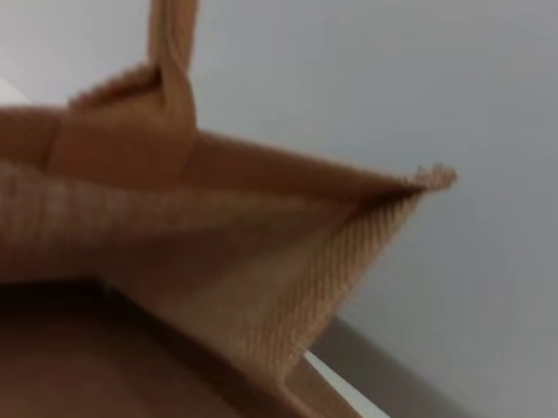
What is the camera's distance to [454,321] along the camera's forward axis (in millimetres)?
401

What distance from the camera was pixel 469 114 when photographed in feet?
1.27

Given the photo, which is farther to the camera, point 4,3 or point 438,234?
point 4,3

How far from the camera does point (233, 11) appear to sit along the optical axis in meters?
0.50

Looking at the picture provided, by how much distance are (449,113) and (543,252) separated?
7.6 centimetres

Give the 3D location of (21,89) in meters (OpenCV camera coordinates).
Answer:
(-0.214, -0.099, 0.703)

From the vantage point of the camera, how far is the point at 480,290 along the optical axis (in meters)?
0.39

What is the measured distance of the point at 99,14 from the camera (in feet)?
1.98

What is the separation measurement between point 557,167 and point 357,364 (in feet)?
0.49

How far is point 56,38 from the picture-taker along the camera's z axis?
2.148 feet

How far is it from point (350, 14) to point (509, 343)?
17.9 cm

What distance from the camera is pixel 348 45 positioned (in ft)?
1.43

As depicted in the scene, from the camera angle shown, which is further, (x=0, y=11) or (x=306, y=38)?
(x=0, y=11)

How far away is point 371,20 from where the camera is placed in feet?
1.39

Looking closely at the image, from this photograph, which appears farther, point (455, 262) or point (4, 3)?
point (4, 3)

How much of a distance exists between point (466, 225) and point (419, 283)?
0.129ft

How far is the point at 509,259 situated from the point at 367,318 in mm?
87

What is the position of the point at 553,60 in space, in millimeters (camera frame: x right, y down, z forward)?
(111, -60, 358)

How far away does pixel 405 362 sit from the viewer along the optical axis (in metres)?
0.42

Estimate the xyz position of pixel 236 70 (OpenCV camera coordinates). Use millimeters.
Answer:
(-25, -81, 500)

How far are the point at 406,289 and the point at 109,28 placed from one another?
0.990ft
